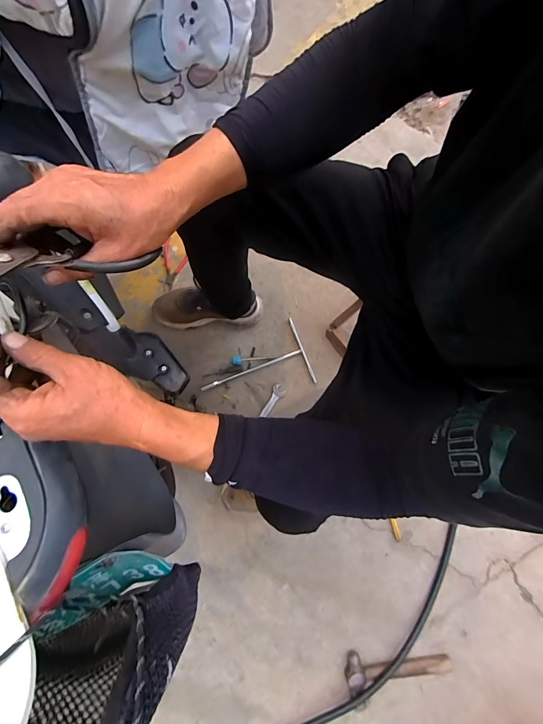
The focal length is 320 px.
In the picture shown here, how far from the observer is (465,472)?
230 mm

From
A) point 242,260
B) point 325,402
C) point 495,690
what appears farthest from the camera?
point 495,690

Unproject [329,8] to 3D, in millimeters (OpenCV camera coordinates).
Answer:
(194, -1176, 1072)

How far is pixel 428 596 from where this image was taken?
0.763m

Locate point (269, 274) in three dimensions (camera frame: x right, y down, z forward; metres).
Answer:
(-0.005, -0.247, 0.909)

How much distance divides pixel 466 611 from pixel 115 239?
1.029 m

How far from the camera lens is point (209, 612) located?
0.748 metres

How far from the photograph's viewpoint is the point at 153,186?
0.275 metres

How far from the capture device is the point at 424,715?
0.726 metres

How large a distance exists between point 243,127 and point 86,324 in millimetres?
412

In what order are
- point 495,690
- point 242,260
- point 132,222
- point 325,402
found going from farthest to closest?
point 495,690
point 242,260
point 325,402
point 132,222

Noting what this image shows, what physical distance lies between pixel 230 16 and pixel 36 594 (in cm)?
72.1

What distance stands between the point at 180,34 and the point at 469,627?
1.274 meters

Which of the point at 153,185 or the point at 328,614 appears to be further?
the point at 328,614

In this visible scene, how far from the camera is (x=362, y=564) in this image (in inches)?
31.85

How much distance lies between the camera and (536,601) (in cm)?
75.6

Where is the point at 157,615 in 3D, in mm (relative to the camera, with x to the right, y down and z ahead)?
(-110, 245, 311)

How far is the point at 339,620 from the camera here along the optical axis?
2.548ft

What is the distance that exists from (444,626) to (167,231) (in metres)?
0.986

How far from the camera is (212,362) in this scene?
2.817 ft

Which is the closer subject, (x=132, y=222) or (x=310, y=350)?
(x=132, y=222)

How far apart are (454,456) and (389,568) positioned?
73.0cm
